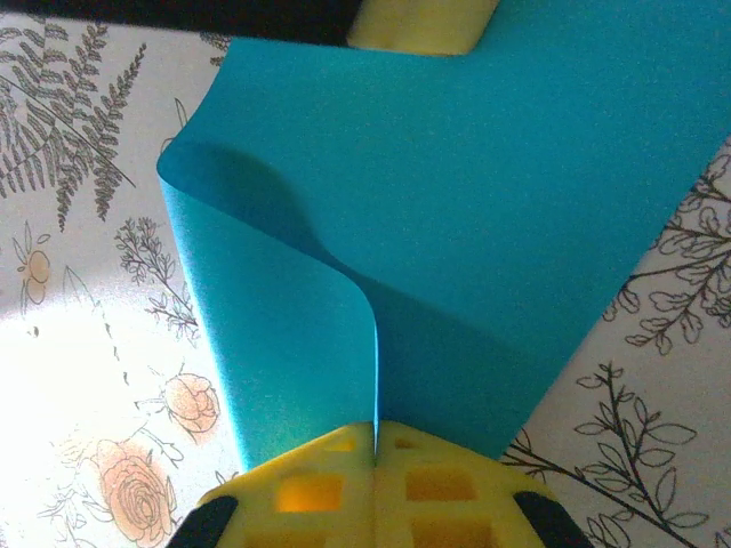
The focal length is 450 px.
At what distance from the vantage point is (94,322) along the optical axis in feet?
0.43

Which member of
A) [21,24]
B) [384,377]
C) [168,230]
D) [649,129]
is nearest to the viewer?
[649,129]

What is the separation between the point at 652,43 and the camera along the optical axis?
6.9 cm

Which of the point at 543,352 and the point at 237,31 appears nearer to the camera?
the point at 237,31

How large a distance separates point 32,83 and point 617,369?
17.7 centimetres

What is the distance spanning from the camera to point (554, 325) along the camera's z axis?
78 millimetres

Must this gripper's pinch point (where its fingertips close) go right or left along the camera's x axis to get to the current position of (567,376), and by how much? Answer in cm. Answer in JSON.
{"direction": "right", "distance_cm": 3.4}

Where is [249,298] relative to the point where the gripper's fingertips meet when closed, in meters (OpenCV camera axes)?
(-0.029, -0.030, 0.009)

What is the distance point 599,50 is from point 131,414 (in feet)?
0.47

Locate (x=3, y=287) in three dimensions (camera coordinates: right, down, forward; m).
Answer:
(-0.124, 0.005, 0.150)

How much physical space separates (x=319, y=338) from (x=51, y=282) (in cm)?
10.0

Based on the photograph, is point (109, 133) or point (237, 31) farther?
point (109, 133)

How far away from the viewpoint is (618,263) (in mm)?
74

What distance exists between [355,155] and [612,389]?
64 millimetres

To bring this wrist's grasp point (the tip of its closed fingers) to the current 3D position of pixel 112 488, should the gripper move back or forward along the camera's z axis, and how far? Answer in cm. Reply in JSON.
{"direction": "forward", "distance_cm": 3.9}

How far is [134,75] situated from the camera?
0.392 ft

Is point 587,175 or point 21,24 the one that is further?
point 21,24

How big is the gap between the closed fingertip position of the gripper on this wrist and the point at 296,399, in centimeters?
2.0

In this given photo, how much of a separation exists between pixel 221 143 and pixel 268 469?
0.07 meters

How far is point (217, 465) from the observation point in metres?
0.12

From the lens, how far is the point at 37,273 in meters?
0.14

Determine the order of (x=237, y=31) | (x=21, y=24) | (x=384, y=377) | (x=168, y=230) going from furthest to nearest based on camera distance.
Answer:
(x=21, y=24) → (x=168, y=230) → (x=384, y=377) → (x=237, y=31)

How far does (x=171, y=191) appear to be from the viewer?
0.363 ft

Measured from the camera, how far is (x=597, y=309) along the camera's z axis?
7.6 cm

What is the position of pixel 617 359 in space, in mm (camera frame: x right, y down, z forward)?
(43, 15, 76)

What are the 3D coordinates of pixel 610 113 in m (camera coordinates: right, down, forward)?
(0.039, -0.026, 0.072)
